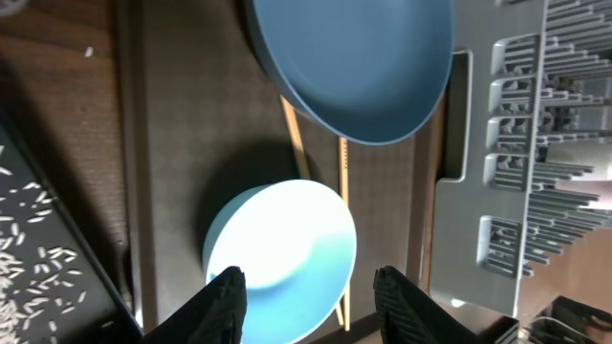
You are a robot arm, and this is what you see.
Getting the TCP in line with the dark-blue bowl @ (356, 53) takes 4.4 centimetres to the right and 4.5 centimetres up.
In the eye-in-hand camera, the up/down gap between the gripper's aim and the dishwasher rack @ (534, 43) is 5.3 centimetres up.
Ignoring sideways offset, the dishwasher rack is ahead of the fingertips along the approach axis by 25.2 centimetres.
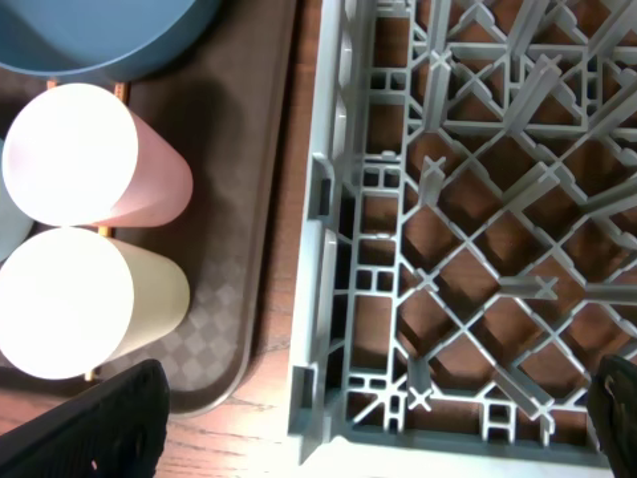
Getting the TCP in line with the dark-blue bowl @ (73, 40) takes 22.8 centimetres to the left and 7.2 centimetres up.
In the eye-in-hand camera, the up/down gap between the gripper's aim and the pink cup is 0.9 centimetres up.
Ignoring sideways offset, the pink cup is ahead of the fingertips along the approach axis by 14.4 centimetres.
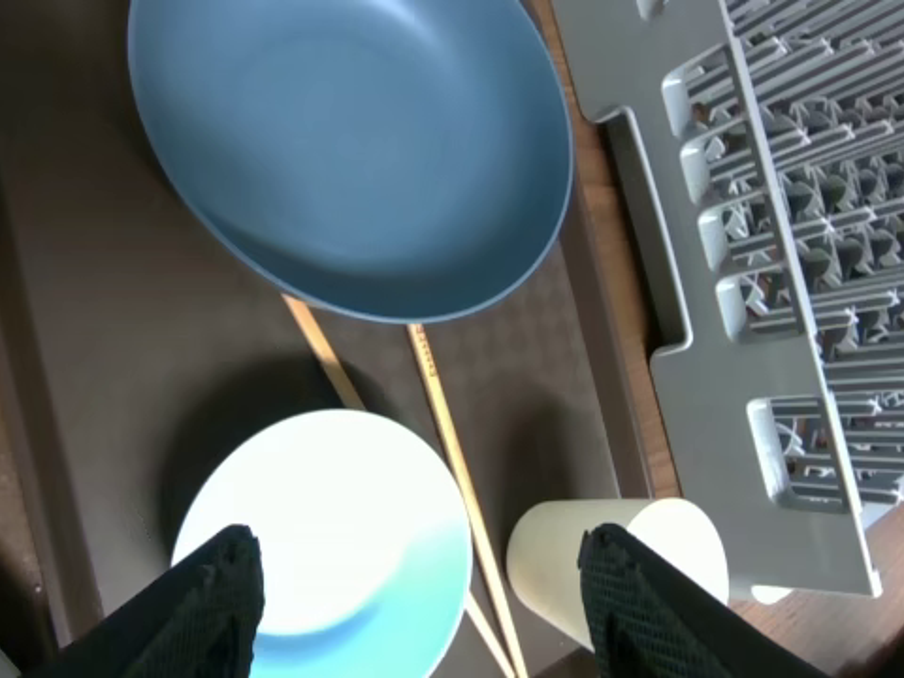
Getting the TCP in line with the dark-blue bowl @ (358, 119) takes 3.0 centimetres to the left and 3.7 centimetres up.
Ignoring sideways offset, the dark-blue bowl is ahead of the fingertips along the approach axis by 25.3 centimetres.
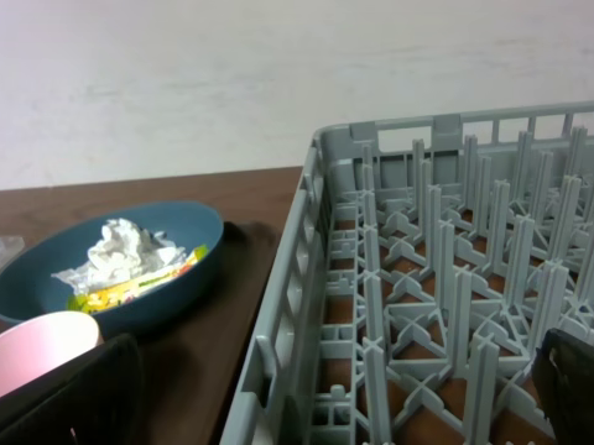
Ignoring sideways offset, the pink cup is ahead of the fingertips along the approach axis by 11.6 centimetres.
